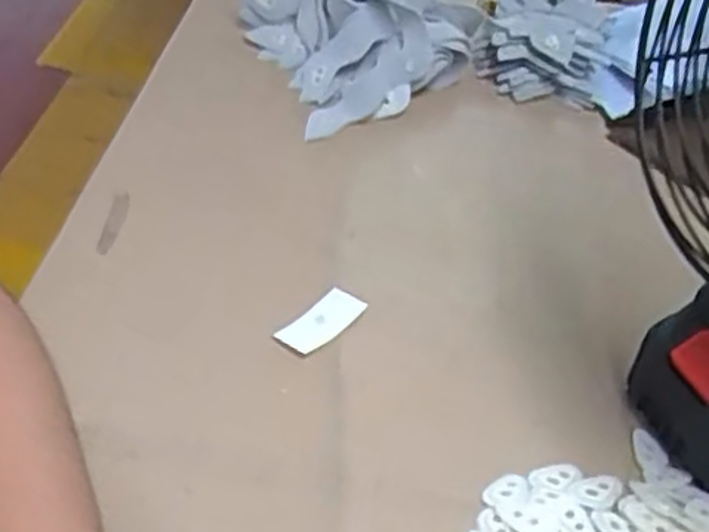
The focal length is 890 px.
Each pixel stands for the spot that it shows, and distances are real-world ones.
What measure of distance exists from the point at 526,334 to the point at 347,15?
27.0cm

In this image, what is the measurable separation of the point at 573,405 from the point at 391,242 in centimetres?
14.8

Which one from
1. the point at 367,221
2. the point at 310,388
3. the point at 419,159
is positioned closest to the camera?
the point at 310,388

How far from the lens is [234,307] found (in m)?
0.468

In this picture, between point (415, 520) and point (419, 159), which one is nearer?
point (415, 520)

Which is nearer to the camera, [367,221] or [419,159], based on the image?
[367,221]

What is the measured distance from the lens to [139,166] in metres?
0.545

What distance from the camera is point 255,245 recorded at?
1.691 ft

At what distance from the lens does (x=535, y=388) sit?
1.499 ft

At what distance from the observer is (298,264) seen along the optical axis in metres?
0.504

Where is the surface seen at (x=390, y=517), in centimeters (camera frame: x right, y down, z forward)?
(1.5, 10.8, 37.9)

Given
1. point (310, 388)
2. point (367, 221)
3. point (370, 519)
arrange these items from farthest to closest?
point (367, 221) → point (310, 388) → point (370, 519)

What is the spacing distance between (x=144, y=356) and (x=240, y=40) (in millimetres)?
332

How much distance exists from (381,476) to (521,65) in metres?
0.386

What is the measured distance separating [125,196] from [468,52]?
288 millimetres

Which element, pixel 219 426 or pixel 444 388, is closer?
pixel 219 426

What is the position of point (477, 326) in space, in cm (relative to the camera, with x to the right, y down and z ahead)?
(6.6, 3.3, 48.9)

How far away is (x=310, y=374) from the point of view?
439mm

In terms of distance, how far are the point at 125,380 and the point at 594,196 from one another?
1.092ft

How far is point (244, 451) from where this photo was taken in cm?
39.5

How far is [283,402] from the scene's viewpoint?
422 millimetres

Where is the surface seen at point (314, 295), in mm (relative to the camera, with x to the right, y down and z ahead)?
(-22, 16, 482)

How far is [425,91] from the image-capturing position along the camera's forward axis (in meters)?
0.656
